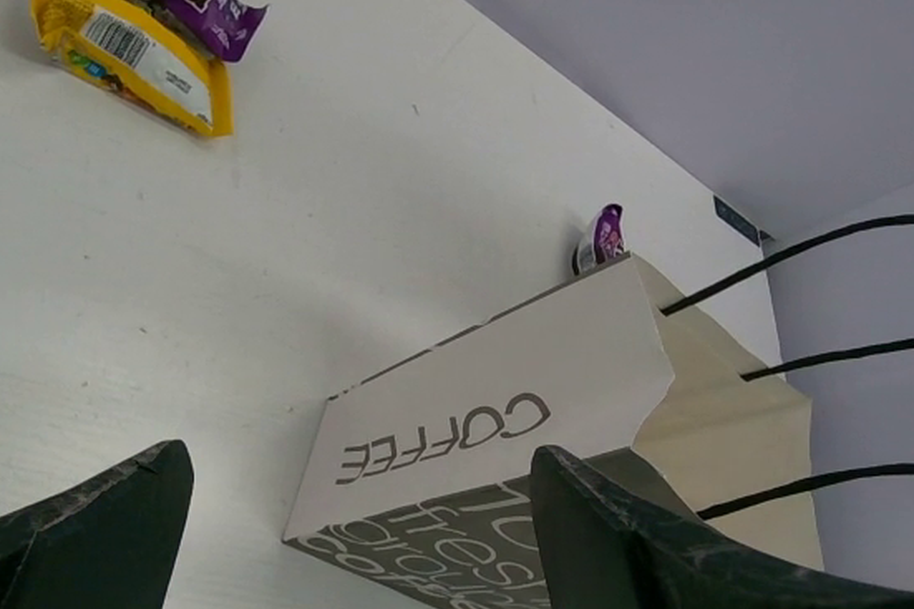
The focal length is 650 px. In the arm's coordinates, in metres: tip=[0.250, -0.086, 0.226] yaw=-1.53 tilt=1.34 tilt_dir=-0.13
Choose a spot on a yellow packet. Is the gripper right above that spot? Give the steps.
Yellow packet: at (97, 34)
Where the gripper would land: (103, 558)
Error right in the image ≈ -0.059 m
Error up in the image ≈ 0.265 m
Image right, in the arm's axes = (cos(yaw), sin(yaw)) = (cos(-1.53), sin(-1.53)) = (0.041, -0.999)
Image up, in the arm's axes = (-sin(yaw), cos(yaw)) = (0.999, 0.041)
Move = error right × image right + error up × image up = -0.059 × (0.041, -0.999) + 0.265 × (0.999, 0.041) = (0.262, 0.070) m
Goal = tip + move = (0.250, -0.086) + (0.262, 0.070) = (0.512, -0.016) m
Length of the move = √(0.262² + 0.070²) = 0.271 m
Lined up (within 0.02 m)? 0.271 ≥ 0.02, so no
